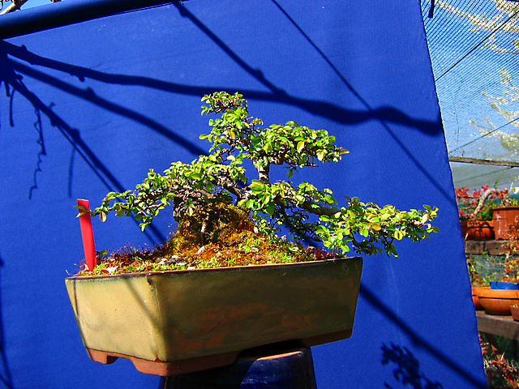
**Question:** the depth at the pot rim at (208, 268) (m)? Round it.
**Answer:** Approx. 0.38 m.

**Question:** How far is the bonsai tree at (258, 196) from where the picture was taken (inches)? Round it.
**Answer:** Approx. 18 in.

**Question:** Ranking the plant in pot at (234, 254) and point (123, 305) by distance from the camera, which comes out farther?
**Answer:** The plant in pot at (234, 254).

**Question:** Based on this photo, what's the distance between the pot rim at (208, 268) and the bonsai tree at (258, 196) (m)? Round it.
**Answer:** Approx. 0.11 m.

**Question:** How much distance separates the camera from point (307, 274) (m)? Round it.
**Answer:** Approx. 0.42 m.

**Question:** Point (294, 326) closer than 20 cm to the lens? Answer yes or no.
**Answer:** No.

